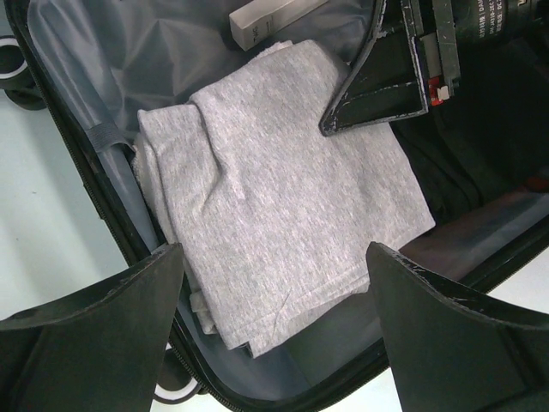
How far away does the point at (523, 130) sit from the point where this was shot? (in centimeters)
31.2
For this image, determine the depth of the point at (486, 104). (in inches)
12.6
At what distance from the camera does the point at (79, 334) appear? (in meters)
0.074
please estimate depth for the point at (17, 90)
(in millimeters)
337
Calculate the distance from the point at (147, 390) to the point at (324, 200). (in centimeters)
18.7
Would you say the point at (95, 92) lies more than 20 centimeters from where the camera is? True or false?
true
